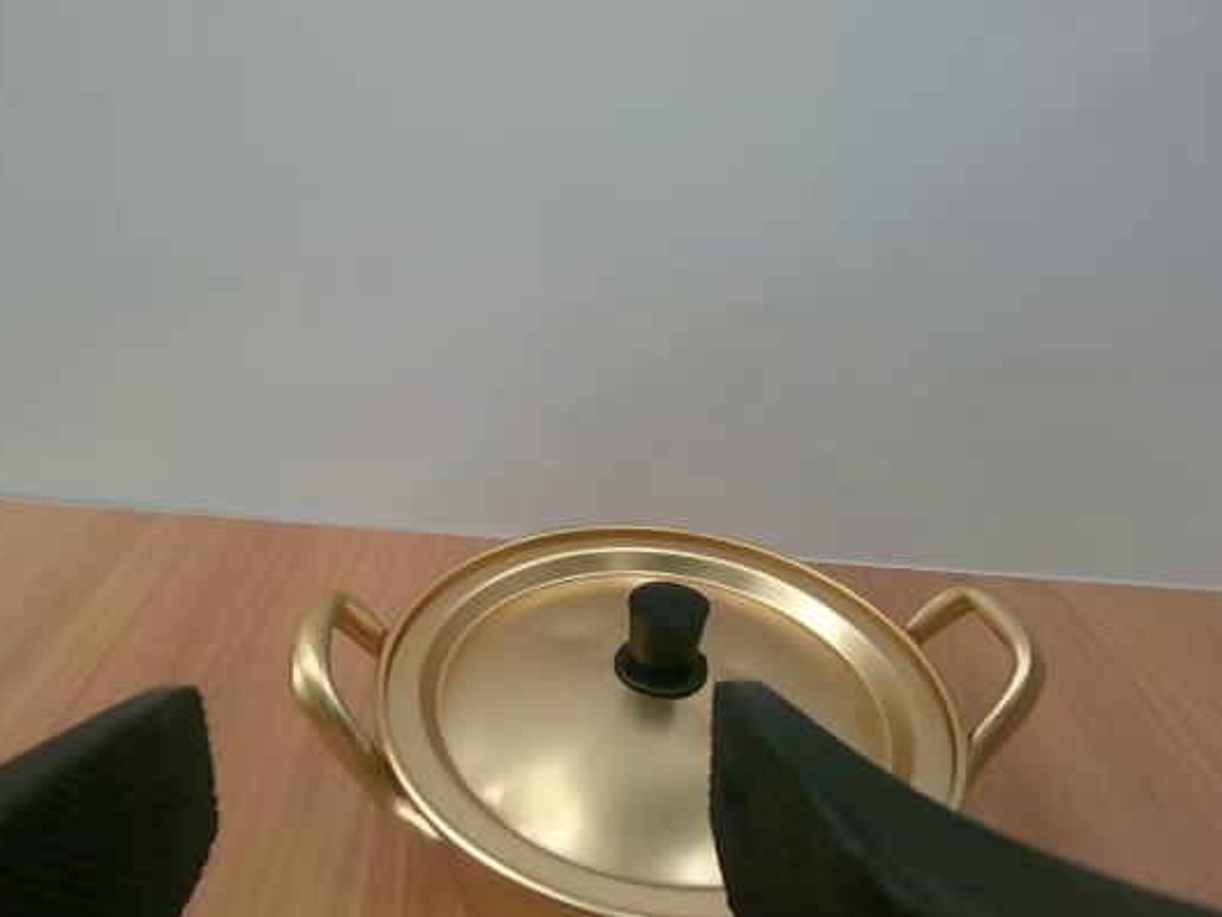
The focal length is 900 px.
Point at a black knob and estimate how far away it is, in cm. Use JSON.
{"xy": [661, 664], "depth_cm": 24.8}
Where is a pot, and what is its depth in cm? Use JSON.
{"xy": [537, 744], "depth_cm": 23.4}
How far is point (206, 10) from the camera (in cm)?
34.1
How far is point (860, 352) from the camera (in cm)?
40.1
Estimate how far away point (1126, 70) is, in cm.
34.2
